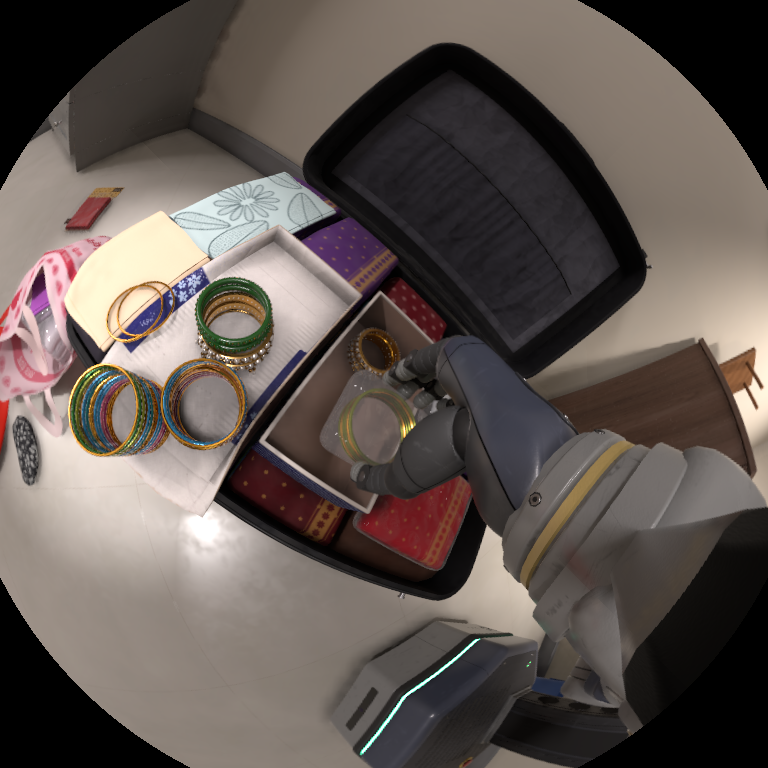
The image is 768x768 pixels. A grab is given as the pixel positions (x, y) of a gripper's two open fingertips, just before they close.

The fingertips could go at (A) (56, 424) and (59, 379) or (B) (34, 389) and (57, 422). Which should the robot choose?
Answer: A

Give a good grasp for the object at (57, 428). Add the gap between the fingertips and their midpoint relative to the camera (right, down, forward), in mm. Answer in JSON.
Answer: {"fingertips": [[30, 418], [61, 392]], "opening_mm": 90, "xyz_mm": [-538, 34, 144]}

